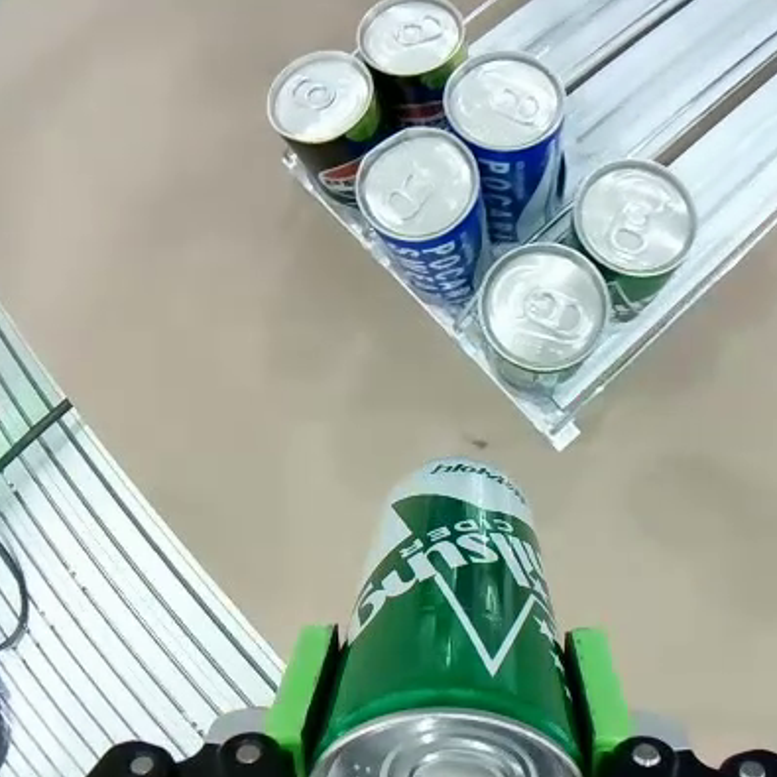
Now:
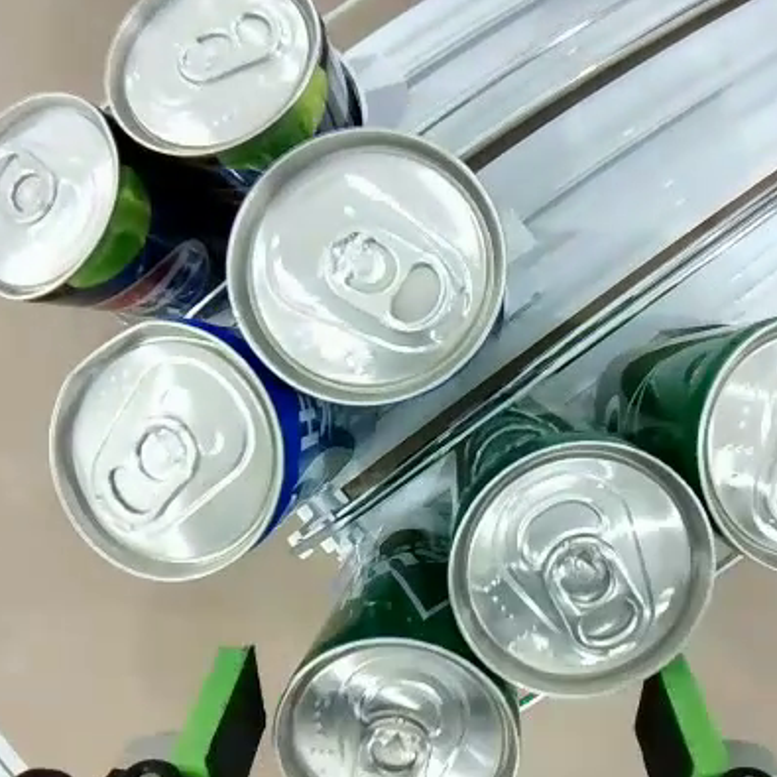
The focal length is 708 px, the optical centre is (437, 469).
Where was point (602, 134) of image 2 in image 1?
[606, 95]
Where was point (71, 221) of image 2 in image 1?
[347, 106]
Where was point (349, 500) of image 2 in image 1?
hidden
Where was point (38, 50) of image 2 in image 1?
[231, 74]
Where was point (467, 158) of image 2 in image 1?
hidden
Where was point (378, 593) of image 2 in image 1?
moved
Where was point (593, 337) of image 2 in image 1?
hidden
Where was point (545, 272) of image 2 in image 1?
[584, 174]
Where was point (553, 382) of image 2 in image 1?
hidden
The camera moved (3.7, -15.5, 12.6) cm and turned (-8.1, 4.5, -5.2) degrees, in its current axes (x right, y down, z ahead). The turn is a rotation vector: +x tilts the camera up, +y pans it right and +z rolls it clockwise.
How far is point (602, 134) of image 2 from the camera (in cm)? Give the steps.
Same point in image 1: (606, 95)
Lens distortion: too large to triangulate
Depth ≈ 24.4 cm
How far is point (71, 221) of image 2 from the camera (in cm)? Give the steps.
Same point in image 1: (347, 106)
Lens distortion: too large to triangulate
Depth ≈ 14.1 cm
